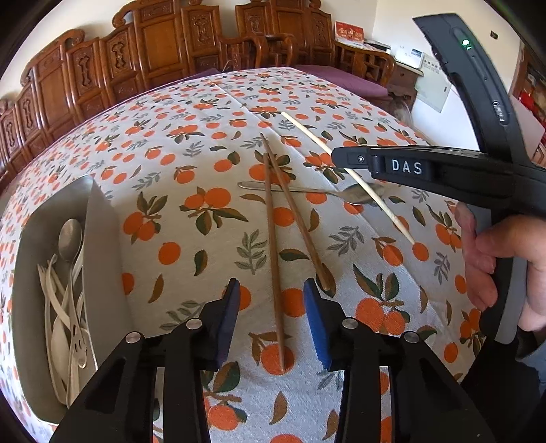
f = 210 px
Question: How far is the metal spoon at <358, 194> away from the brown chopstick at <273, 245> (millimetres)? Leave out the unit.
Answer: 106

Question: Tell me how far it is between the grey utensil tray at <102, 245> and the surface at <249, 308>. [millimetres] Leave out the unit.
Answer: 123

Question: What's the distance between the surface at <163, 349> and the surface at <243, 318> (millimetres)? Leave out the unit.
Answer: 72

Question: Is the grey utensil tray at <102, 245> in front of the metal spoon at <358, 194>, as seen from the camera? (Y/N)
Answer: Y.

Question: I'd like to know the distance between the surface at <423, 117> and the surface at <331, 375>. [millimetres] Leave out the unit.
Answer: 1881

